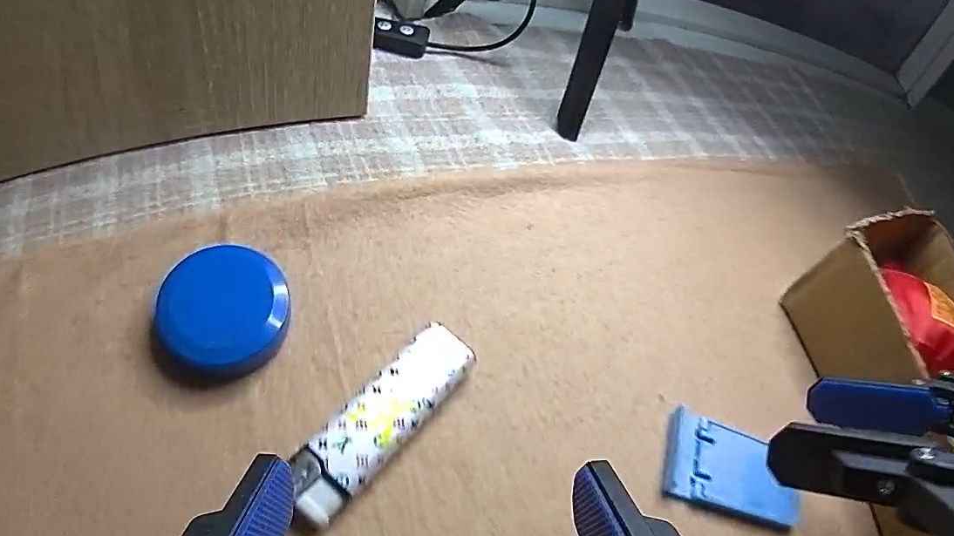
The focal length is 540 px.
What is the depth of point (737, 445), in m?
0.198
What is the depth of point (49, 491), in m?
0.143
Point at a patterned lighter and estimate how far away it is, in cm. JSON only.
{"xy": [341, 457], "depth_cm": 16.2}
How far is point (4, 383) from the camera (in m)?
0.156
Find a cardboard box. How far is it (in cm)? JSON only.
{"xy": [840, 308], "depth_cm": 21.2}
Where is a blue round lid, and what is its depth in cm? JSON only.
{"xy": [224, 300], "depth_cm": 17.8}
